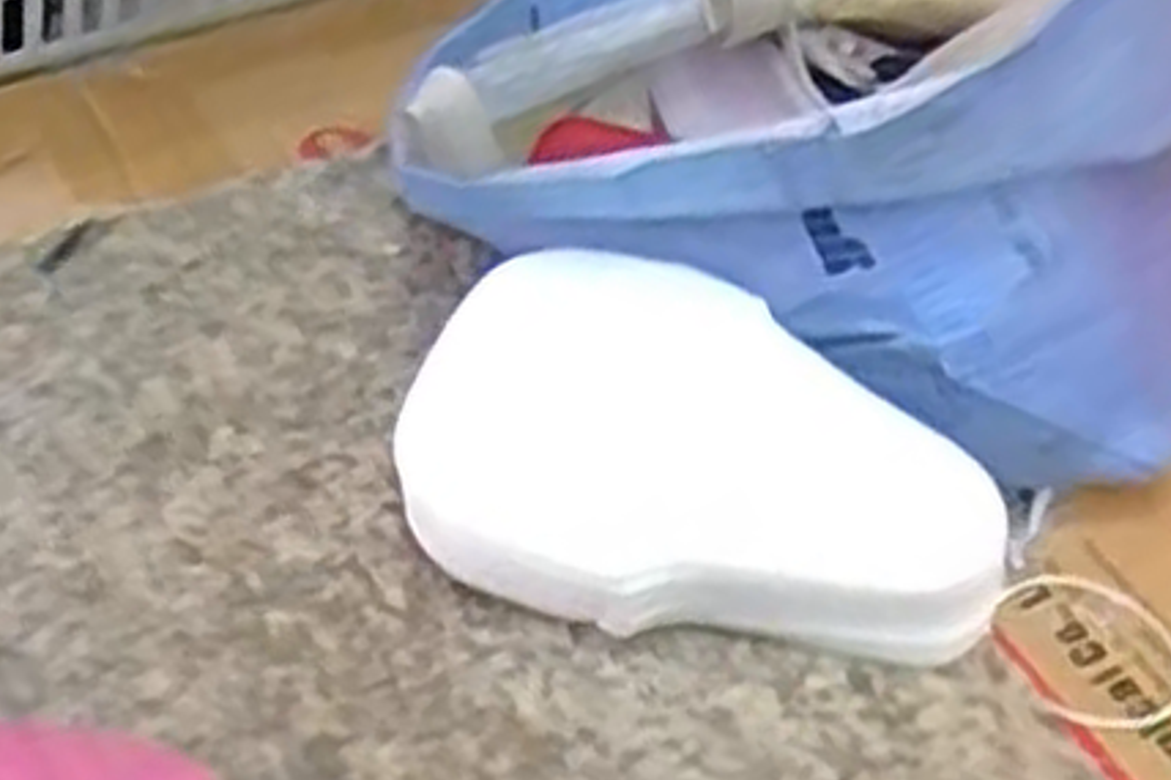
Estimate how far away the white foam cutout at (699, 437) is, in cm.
47.0
